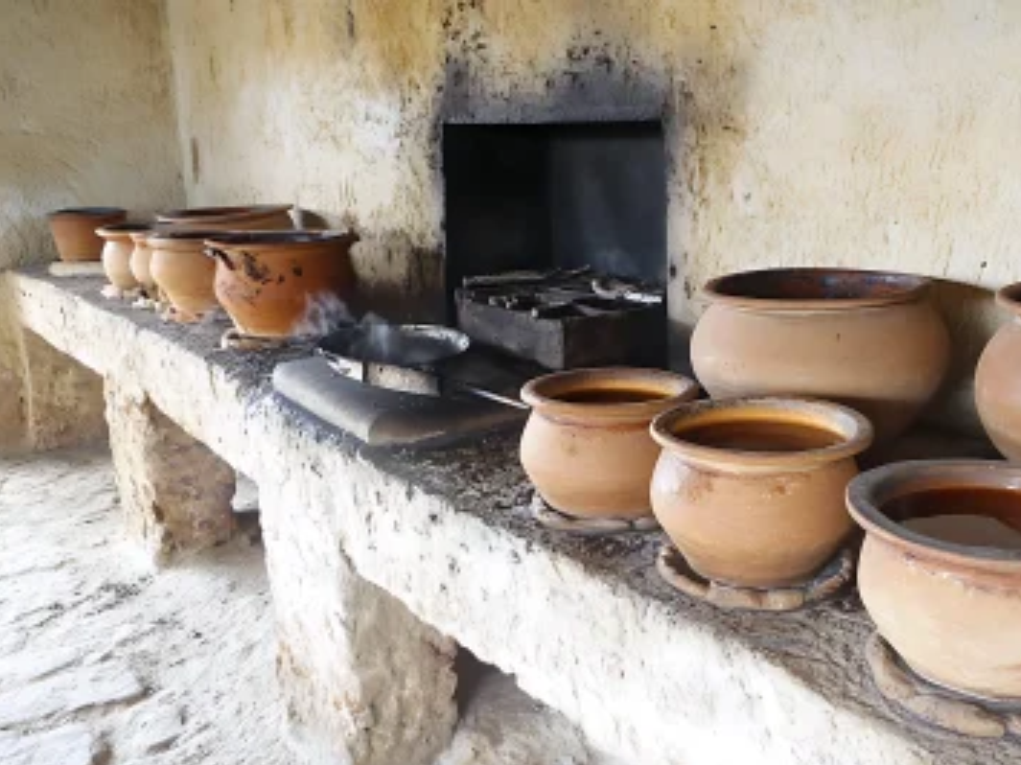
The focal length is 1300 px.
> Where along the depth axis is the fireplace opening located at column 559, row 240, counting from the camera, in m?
Looks like 3.222 m.
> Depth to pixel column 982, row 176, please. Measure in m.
Maybe 1.945 m.
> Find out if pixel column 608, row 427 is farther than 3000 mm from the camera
no
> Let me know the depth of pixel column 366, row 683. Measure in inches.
It's 95.5 in away.
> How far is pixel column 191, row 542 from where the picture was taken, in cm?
That's 359.5 cm.
